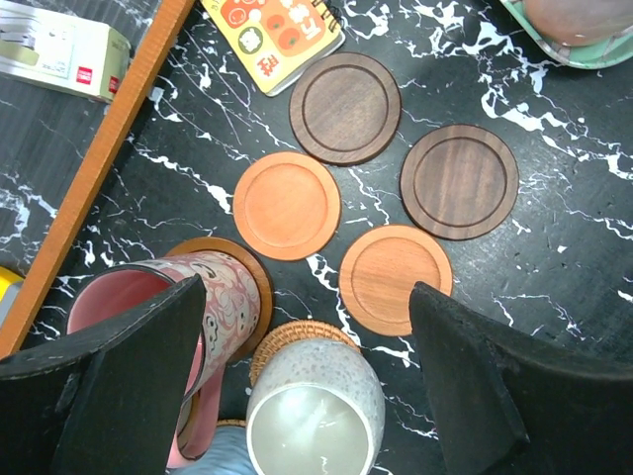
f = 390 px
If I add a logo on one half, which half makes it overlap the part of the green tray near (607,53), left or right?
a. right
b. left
a
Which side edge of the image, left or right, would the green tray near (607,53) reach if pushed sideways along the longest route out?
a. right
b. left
b
